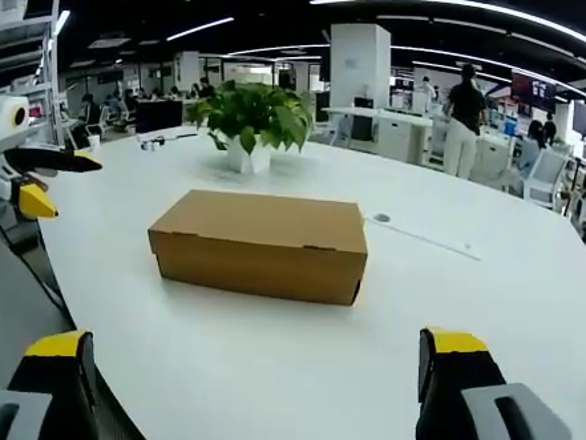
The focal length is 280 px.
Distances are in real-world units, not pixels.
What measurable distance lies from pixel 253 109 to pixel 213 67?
224.66 inches

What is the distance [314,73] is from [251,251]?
246.12 inches

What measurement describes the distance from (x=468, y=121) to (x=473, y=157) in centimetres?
35.3

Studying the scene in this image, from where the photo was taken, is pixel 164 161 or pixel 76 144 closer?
pixel 164 161

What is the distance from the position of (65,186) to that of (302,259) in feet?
3.014

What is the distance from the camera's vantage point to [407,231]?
573 mm

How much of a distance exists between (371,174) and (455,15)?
4736 mm

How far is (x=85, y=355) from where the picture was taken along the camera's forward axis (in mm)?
76

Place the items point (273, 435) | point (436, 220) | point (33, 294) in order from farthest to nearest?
1. point (436, 220)
2. point (33, 294)
3. point (273, 435)

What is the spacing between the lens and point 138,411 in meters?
0.203

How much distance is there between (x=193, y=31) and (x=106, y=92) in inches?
98.56

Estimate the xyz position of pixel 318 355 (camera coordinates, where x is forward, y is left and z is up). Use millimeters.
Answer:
(299, -33, -157)

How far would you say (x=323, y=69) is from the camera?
5518 mm

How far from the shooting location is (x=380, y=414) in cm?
22.8

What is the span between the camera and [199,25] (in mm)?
4717

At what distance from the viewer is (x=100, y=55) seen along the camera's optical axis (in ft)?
14.904

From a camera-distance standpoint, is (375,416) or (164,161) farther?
(164,161)

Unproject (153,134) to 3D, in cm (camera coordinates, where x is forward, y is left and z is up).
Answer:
(157.2, 88.0, 54.8)

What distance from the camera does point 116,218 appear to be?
56.1cm

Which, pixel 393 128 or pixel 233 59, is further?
pixel 233 59

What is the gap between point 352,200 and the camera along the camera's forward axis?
0.711 m

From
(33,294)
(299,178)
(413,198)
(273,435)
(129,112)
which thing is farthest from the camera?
(129,112)

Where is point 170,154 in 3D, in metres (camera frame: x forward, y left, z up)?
(1.096, 0.518, 0.280)
